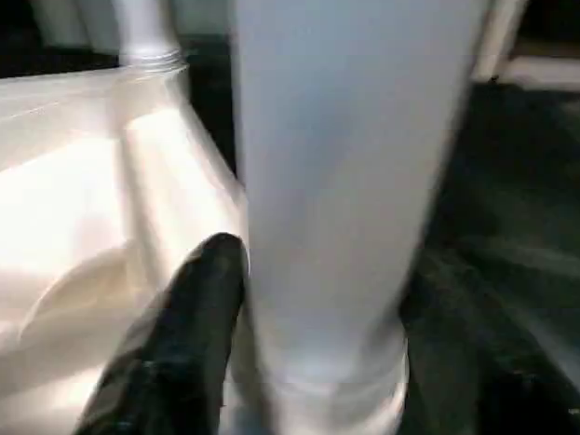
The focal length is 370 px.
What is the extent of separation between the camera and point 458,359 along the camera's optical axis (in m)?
0.060

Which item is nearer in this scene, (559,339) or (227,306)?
(227,306)

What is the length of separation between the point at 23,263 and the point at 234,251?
0.527 feet

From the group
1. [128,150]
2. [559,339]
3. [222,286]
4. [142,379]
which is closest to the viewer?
[142,379]

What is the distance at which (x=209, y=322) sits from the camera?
5.9 cm

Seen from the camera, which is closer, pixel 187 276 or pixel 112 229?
pixel 187 276

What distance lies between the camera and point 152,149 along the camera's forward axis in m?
0.275

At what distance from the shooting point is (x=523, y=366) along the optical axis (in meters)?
0.050

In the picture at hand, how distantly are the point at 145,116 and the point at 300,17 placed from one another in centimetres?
30.1

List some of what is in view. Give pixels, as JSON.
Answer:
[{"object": "leaning leg", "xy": [337, 182]}]

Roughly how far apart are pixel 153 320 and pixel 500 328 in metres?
0.053

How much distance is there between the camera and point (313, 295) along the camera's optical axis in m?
0.065

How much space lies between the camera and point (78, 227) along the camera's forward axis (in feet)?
0.675

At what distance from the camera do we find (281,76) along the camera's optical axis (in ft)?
0.157

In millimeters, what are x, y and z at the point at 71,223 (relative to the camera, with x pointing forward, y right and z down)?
(209, -124, 3)

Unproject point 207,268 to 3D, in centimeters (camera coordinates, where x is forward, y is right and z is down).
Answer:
(6.9, -1.5, 1.0)

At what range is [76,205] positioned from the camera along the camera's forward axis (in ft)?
0.734

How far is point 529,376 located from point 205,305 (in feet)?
0.157
